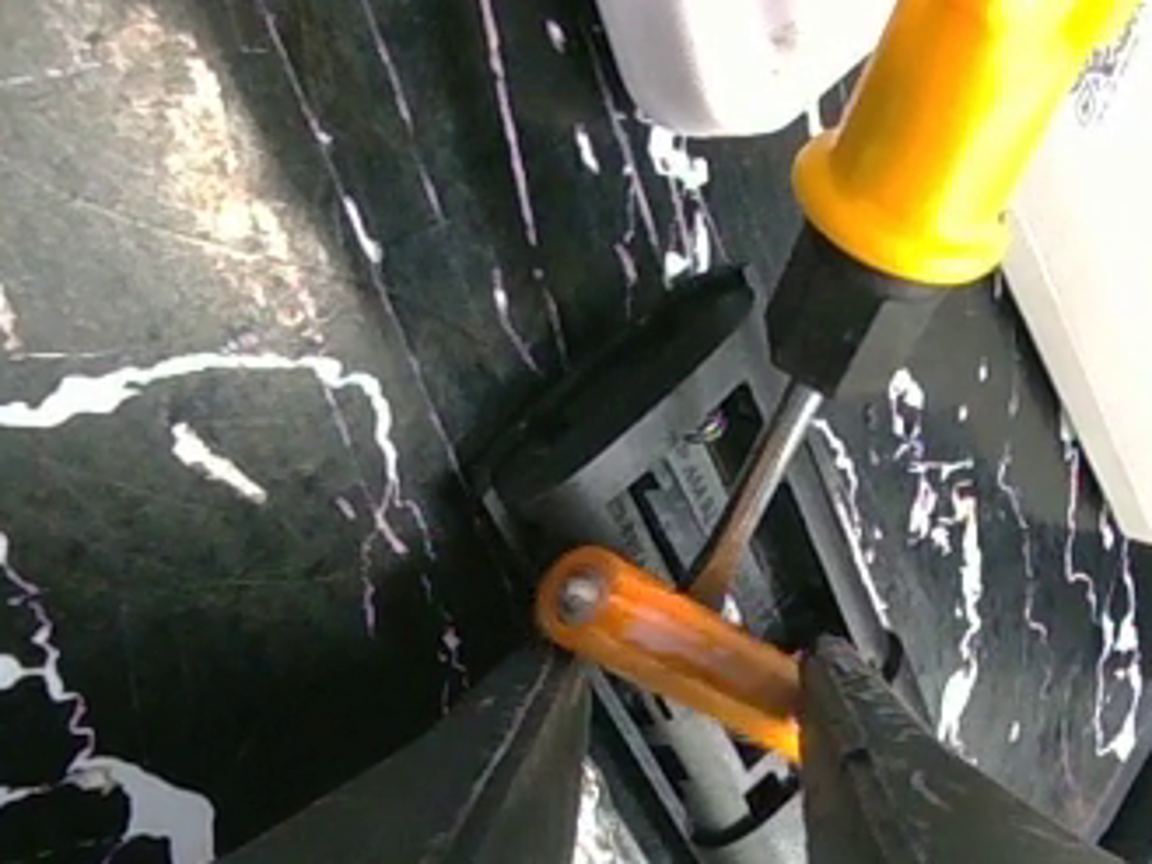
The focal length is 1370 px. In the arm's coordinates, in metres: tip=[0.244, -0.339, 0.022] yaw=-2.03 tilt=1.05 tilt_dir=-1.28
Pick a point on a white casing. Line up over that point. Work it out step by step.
White casing: at (1118, 239)
Spot straight below the gripper: (680, 672)
Error right in the picture ~ 0.095 m
Error up in the picture ~ 0.044 m
Picture right, in the arm's axes = (cos(yaw), sin(yaw)) = (cos(-2.03), sin(-2.03)) = (-0.443, -0.896)
Picture up, in the arm's axes = (-sin(yaw), cos(yaw)) = (0.896, -0.443)
Move = error right * picture right + error up * picture up = 0.095 * (-0.443, -0.896) + 0.044 * (0.896, -0.443) = (-0.003, -0.105) m
Goal = tip + move = (0.244, -0.339) + (-0.003, -0.105) = (0.241, -0.444) m
Length of the move = sqrt((-0.003)**2 + (-0.105)**2) = 0.105 m
Lined up already (within 0.02 m)? 0.105 >= 0.02, so no
